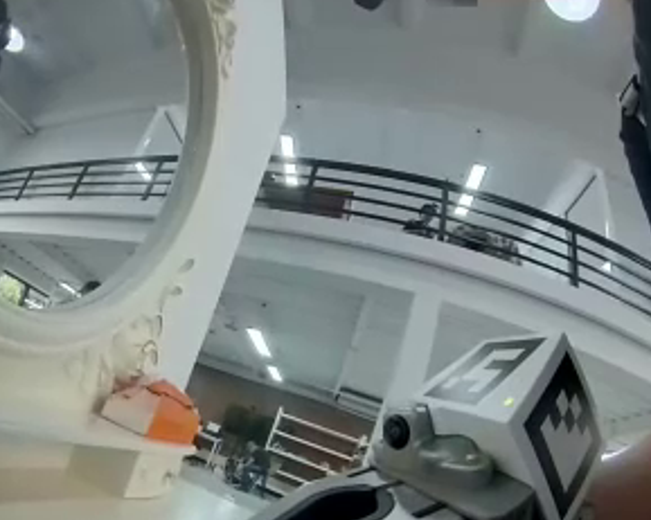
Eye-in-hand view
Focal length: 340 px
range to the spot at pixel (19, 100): 4.02 meters
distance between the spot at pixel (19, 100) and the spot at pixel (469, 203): 6.24 meters
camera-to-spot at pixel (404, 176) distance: 3.87 meters
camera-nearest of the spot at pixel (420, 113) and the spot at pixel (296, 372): The spot at pixel (420, 113)
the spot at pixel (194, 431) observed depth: 0.48 meters
